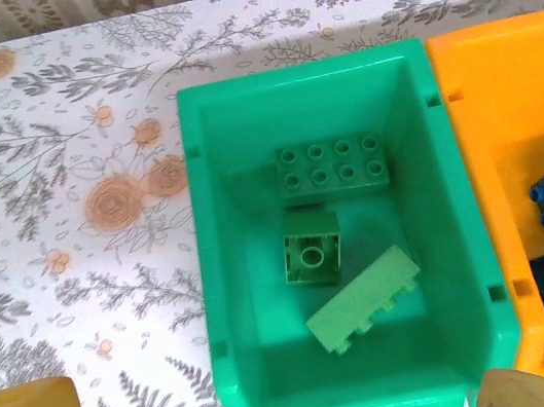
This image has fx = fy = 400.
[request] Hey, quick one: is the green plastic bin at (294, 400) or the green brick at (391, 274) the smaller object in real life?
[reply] the green brick
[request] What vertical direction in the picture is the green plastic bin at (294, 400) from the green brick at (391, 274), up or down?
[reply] down
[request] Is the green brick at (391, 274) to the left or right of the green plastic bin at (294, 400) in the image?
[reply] right
